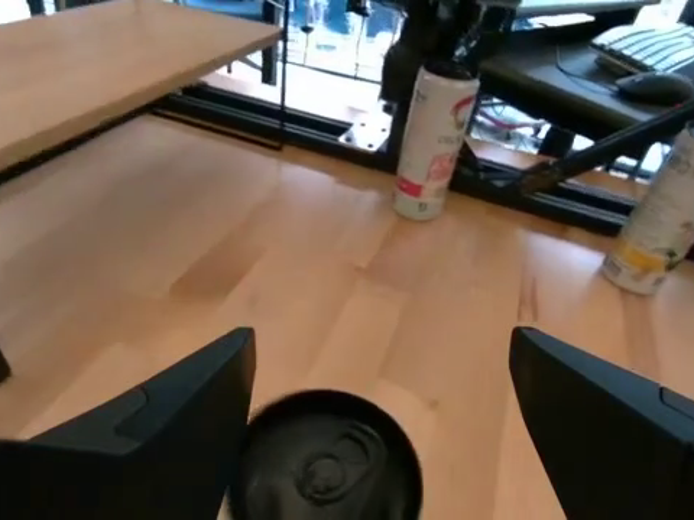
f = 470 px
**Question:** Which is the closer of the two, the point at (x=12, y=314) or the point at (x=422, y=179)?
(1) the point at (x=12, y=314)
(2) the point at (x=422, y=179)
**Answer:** 1

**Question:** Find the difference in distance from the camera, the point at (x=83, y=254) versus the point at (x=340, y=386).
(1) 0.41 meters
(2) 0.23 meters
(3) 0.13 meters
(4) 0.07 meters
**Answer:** 4

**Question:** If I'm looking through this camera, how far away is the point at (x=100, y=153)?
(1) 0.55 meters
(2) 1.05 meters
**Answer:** 1

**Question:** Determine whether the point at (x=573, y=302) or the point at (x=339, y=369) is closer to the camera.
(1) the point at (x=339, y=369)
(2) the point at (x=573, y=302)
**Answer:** 1

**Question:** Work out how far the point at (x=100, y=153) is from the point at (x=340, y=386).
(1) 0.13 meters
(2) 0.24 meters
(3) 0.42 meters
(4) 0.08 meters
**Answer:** 3

